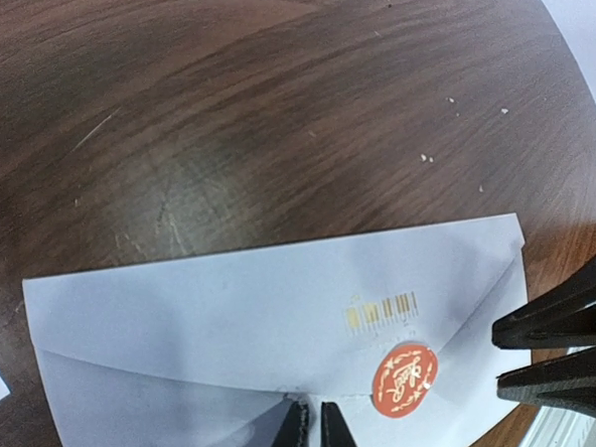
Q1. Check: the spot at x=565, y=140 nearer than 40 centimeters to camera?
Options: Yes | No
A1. Yes

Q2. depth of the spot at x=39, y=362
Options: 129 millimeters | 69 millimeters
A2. 69 millimeters

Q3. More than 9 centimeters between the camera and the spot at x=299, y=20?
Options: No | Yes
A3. Yes

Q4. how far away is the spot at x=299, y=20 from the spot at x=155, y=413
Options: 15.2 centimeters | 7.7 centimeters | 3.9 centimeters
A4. 15.2 centimeters

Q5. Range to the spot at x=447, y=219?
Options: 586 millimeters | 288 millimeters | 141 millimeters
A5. 141 millimeters

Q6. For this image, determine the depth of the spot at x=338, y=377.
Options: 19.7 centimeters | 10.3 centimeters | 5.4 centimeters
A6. 10.3 centimeters

